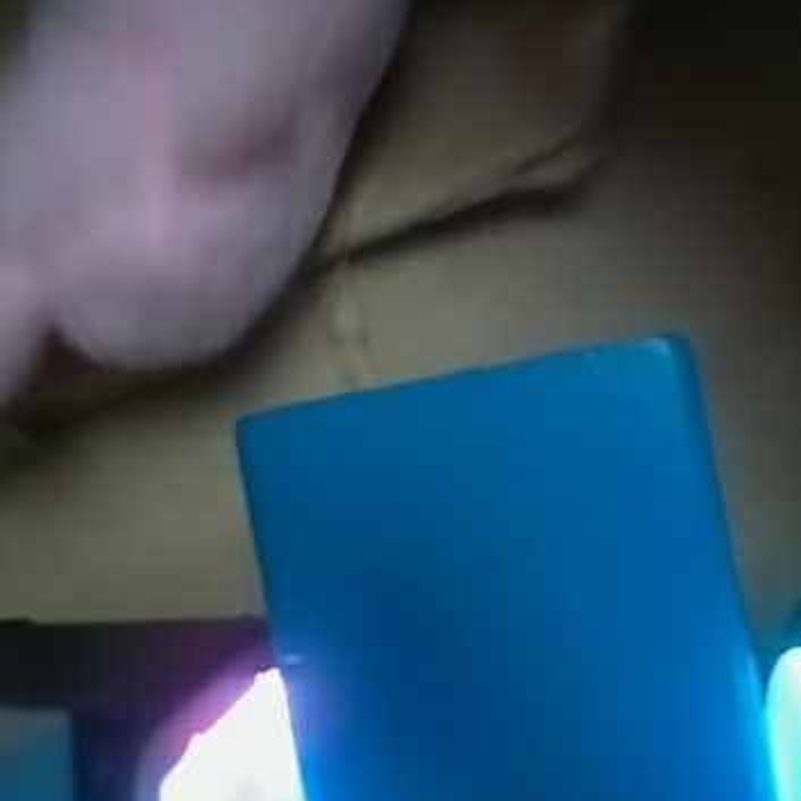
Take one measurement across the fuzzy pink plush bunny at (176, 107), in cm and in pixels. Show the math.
True span ~ 4.1 cm
Opposite edges: (37, 10), (323, 211)
Span in pixels = sqrt((323 - 37)**2 + (211 - 10)**2) = 350 px
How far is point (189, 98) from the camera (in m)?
0.077
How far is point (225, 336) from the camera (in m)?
0.092
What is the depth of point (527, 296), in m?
0.118
